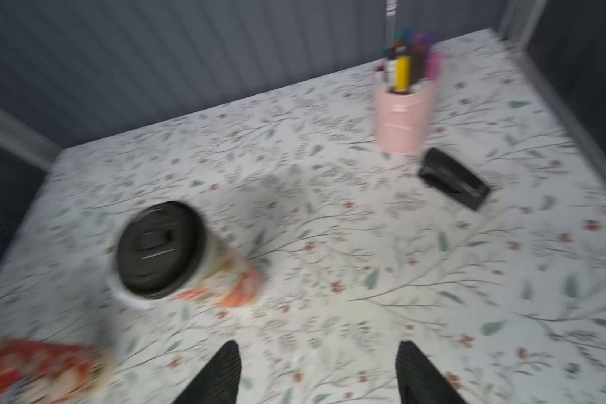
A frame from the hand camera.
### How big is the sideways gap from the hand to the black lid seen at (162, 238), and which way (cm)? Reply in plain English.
The sideways correction needed to align the end effector with the black lid seen at (162, 238) is 14.2 cm left.

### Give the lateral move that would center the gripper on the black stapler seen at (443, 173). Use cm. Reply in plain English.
The side offset from the fingertips to the black stapler seen at (443, 173) works out to 17.1 cm right.

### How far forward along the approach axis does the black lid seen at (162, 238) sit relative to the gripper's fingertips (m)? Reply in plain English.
Looking down the gripper's axis, the fingertips are behind the black lid seen at (162, 238) by 0.123 m.

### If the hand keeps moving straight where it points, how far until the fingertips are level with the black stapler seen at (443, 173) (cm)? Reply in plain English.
The gripper's remaining advance to be level with the black stapler seen at (443, 173) is 27.8 cm.

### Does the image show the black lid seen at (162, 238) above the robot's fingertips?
Yes.

